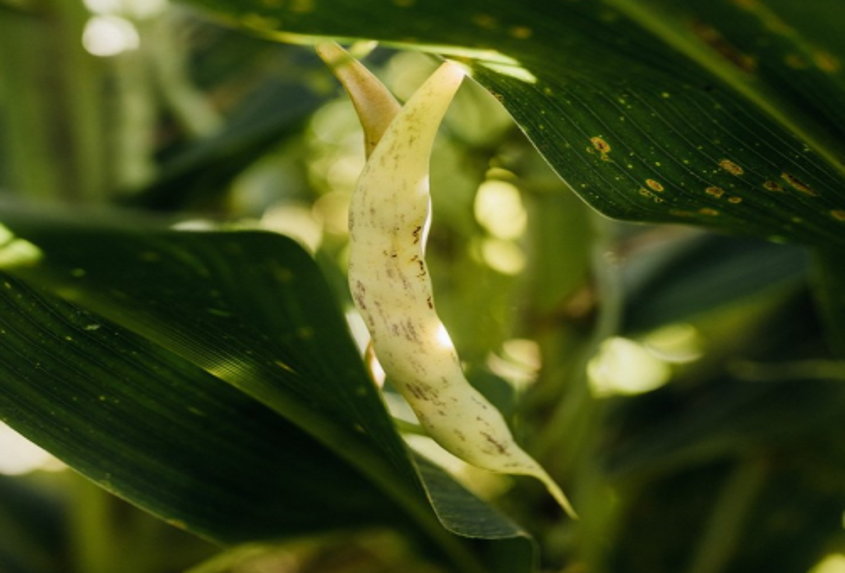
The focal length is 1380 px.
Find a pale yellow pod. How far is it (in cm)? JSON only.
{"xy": [413, 296], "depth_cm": 34.6}
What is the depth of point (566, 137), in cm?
37.1
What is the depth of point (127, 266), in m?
0.330
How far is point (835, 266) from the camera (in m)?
0.427
